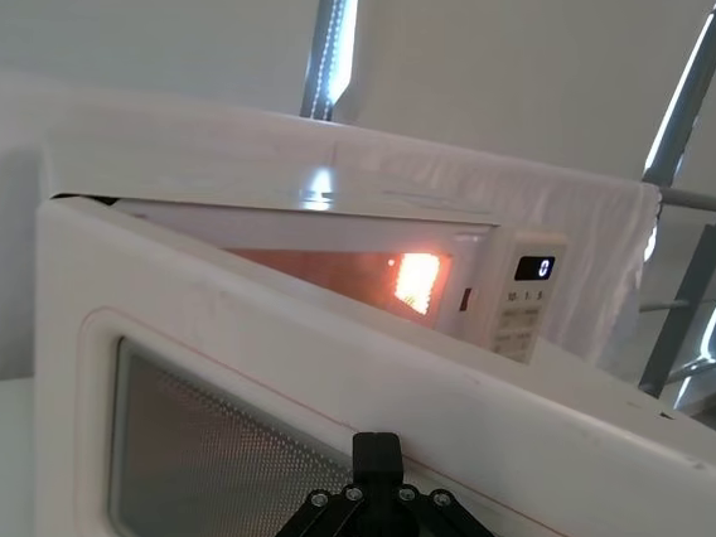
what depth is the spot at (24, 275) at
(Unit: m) 0.532 m or so.
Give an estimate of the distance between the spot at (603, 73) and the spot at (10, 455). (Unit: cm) The distance is about 141.8 cm.
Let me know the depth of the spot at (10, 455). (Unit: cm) Somewhere near 40.5 cm.
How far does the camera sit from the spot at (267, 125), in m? It's roughly 0.636 m from the lens.
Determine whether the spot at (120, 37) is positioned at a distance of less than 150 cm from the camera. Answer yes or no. Yes
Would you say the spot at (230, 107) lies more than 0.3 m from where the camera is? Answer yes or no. Yes
